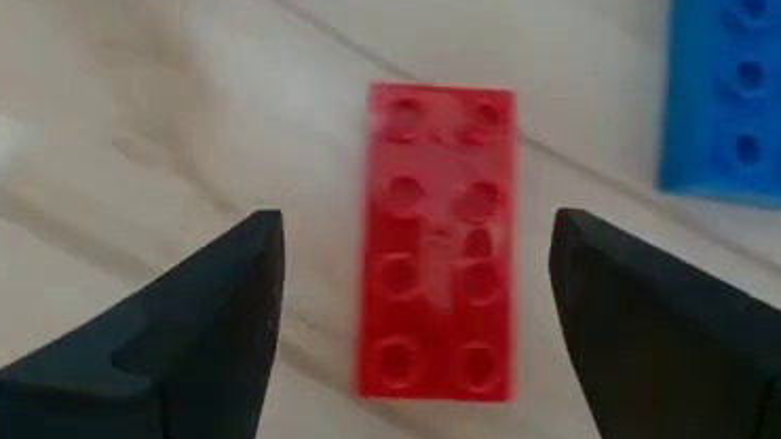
Q1. A hand sweeping in sideways from the left side of the frame would come level with which one first, the blue block near (754, 119) or the red block near (435, 321)? Format: JSON
A1. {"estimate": "the red block"}

Q2. If the blue block near (754, 119) were pushed a little toward the left edge of the frame, would it get farther from the centre? Format: JSON
A2. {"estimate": "no"}

